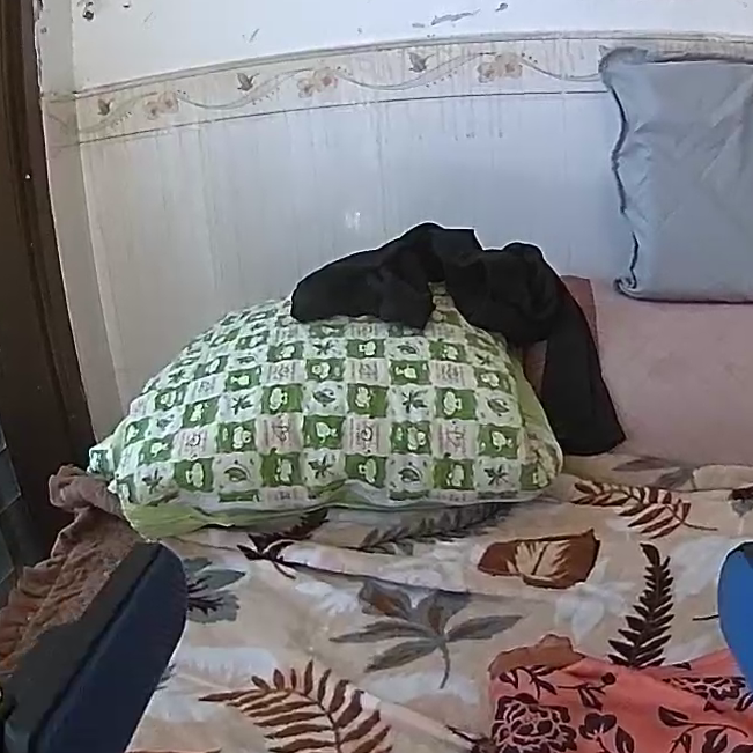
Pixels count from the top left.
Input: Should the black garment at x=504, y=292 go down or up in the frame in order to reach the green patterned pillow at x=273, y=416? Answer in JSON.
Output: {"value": "down"}
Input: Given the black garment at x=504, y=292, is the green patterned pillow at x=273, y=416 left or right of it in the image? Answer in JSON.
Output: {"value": "left"}
